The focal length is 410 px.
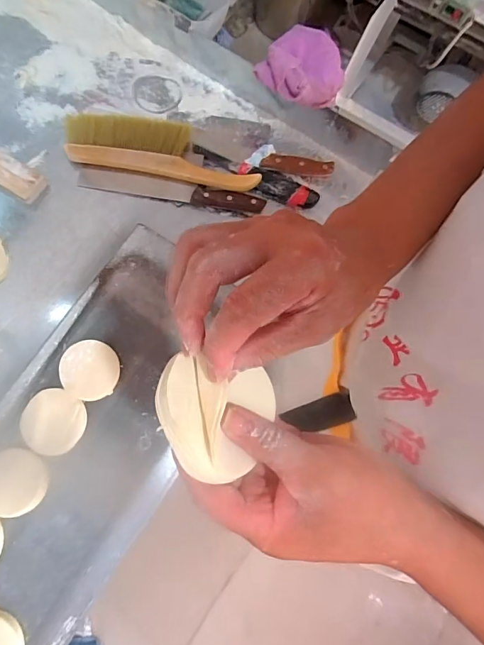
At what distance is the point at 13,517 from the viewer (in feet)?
1.815

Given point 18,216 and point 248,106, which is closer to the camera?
point 18,216

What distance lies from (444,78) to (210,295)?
1.757 metres

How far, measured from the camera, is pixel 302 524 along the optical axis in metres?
0.260

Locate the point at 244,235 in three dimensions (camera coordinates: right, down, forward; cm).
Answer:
(-0.3, -5.2, 23.1)

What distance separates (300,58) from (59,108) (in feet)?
1.444

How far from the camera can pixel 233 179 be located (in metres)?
0.684

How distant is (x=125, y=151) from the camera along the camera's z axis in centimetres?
66.8

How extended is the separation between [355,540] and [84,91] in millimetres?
815

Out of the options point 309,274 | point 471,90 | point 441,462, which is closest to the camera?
point 309,274

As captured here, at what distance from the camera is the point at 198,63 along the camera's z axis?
74.2 centimetres

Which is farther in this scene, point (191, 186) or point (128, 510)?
point (191, 186)

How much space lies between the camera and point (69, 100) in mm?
701

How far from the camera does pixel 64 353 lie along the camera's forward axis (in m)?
0.587

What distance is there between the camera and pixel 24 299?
0.626 metres

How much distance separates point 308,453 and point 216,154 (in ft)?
1.975

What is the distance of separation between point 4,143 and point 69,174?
5.63 inches

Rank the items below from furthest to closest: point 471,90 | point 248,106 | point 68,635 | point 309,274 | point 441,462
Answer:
point 248,106 > point 68,635 > point 471,90 > point 441,462 > point 309,274

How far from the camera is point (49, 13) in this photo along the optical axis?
0.706 meters

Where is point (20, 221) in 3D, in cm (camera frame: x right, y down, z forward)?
(-39.2, -18.1, 64.5)

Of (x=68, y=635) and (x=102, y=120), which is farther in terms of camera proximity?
(x=102, y=120)

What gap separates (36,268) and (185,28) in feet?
1.615

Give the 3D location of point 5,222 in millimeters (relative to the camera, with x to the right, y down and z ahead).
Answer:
(-418, -180, 641)
